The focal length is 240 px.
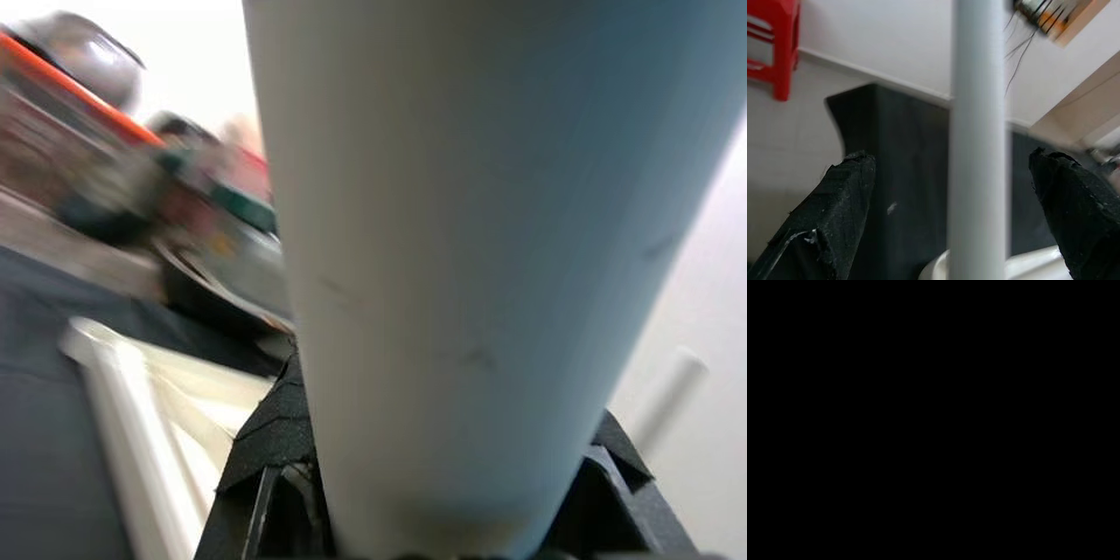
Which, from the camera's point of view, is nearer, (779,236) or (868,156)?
(779,236)

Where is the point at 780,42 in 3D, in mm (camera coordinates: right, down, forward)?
(-519, -324, 801)

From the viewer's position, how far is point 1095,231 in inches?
2.50

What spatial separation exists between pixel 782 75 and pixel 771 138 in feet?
0.768

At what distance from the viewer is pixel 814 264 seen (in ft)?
0.194

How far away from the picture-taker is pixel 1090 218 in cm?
6.5

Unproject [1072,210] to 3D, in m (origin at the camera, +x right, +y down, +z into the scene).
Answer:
(0.043, 0.022, 0.073)

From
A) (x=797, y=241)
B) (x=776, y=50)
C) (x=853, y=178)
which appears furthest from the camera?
(x=776, y=50)

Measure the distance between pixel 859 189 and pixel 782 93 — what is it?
1030 millimetres

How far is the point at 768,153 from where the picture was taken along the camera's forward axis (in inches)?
33.03

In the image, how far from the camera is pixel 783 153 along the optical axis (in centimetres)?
86.2

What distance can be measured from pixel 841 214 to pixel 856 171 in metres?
0.017

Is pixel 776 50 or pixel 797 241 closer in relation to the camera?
pixel 797 241

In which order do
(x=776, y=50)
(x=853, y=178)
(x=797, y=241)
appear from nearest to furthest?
1. (x=797, y=241)
2. (x=853, y=178)
3. (x=776, y=50)

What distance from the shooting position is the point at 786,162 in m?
0.853

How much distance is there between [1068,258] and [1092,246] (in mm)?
15

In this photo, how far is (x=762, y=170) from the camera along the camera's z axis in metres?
0.810

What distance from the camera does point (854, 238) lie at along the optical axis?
0.253 ft

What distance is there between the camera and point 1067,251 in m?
0.077

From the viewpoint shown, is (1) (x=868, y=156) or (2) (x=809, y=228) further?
(1) (x=868, y=156)

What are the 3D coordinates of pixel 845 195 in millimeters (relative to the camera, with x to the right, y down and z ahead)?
(-26, 17, 70)

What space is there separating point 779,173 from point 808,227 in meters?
0.930

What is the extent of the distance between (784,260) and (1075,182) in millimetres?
82
